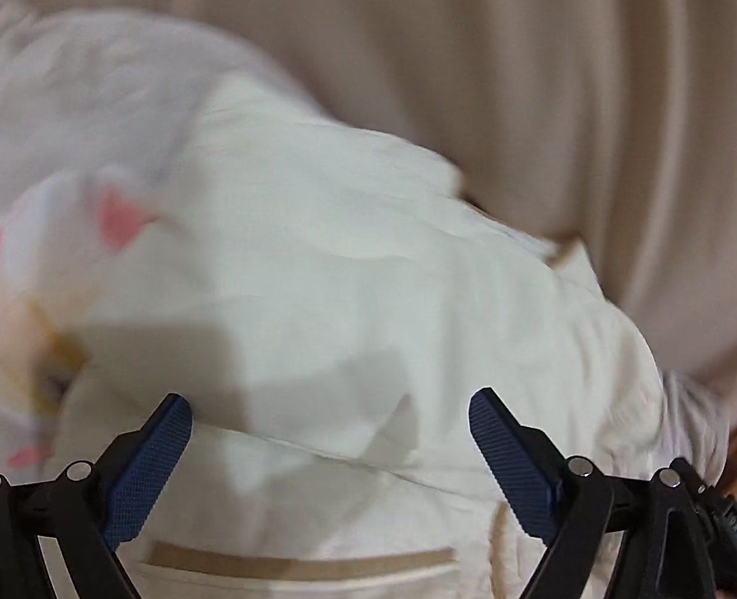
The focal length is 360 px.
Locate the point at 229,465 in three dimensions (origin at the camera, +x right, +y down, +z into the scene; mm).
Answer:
(-63, 78, 148)

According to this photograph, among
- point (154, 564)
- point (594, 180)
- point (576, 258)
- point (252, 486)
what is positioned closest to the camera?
point (154, 564)

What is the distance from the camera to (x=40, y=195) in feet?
0.451

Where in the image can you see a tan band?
(297, 567)

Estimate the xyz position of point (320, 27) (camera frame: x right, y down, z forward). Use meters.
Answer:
(-0.030, -0.203, 0.214)

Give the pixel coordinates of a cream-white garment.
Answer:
(329, 272)

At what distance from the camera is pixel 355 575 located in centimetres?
14.4

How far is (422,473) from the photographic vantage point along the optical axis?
0.190 m

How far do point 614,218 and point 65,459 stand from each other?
0.422m

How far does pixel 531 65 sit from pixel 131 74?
10.99 inches

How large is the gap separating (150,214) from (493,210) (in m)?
0.275

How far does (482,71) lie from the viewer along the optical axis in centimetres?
21.4

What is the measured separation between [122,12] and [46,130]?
157 millimetres

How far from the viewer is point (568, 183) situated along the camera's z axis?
0.264 metres

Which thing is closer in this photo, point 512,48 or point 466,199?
point 512,48

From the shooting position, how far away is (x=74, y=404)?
117mm

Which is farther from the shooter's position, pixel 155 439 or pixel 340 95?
pixel 340 95

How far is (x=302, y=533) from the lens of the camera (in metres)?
0.147

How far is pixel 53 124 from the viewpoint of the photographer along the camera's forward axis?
0.145 meters
